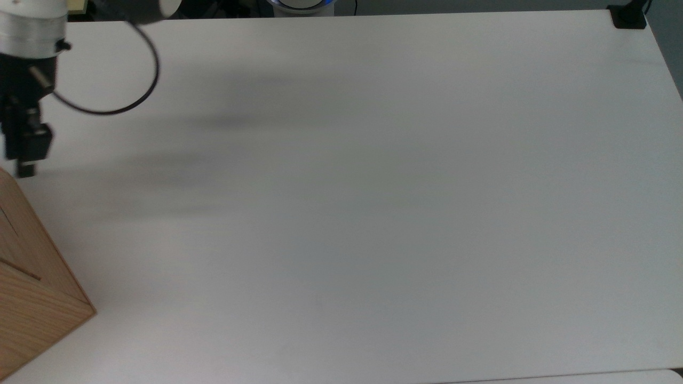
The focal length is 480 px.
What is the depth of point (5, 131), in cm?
61.3
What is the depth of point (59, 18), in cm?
51.3
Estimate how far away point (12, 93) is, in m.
0.53
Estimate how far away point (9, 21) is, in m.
0.48
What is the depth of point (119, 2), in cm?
53.9
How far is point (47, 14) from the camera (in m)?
0.50
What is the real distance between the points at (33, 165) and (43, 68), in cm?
14.3
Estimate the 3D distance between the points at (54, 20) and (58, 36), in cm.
2.2
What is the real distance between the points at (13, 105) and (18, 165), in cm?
8.2
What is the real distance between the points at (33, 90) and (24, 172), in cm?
12.4
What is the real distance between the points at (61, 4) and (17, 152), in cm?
19.8
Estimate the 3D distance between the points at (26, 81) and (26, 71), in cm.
1.3
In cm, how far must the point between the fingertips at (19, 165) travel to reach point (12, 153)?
2.0
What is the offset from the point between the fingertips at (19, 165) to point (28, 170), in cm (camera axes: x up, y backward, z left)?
-0.8, 2.1, -2.5
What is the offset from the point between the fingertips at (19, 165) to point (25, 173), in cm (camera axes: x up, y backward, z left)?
-1.2, 2.2, -2.3
